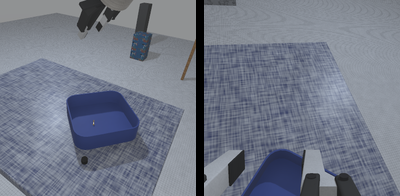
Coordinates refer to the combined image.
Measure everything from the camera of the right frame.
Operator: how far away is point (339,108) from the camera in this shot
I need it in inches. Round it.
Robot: Approximately 20 inches.
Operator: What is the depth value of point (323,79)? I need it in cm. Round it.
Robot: That's 57 centimeters.
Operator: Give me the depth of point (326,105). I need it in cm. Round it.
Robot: That's 51 centimeters.
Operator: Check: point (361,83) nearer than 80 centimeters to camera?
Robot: No
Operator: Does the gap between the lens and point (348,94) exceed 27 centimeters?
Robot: Yes
